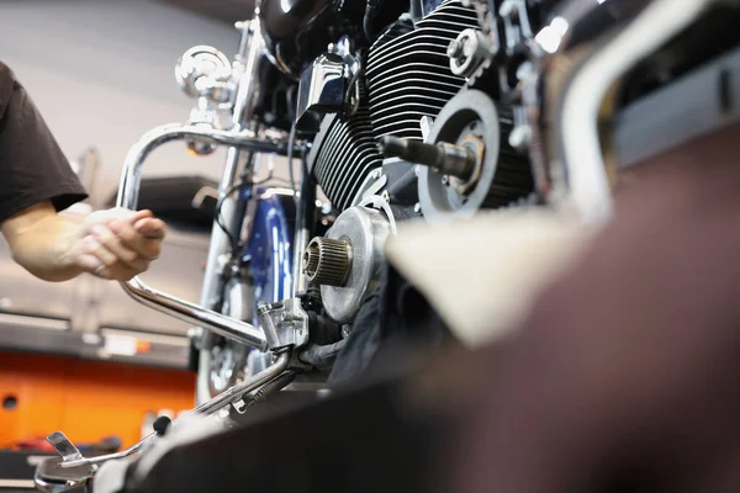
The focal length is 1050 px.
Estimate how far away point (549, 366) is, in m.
0.760
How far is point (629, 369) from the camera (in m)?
0.750
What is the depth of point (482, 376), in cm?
77.8
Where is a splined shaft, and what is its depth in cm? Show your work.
Position in the image: (432, 155)
Edge pixels: (380, 143), (475, 164)
Size in pixels = sqrt((475 - 380)^2 + (164 - 143)^2) = 97 px
Actual size: about 10.2 cm
Distance = focal length * actual size / size in pixels = 1050 * 10.2 / 97 = 110.4 cm
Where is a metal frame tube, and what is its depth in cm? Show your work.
Position in the image: (132, 201)
Edge pixels: (176, 125), (199, 324)
Size in pixels = sqrt((199 - 176)^2 + (324 - 125)^2) = 200 px
Actual size: about 31.0 cm
Distance = focal length * actual size / size in pixels = 1050 * 31.0 / 200 = 162.8 cm
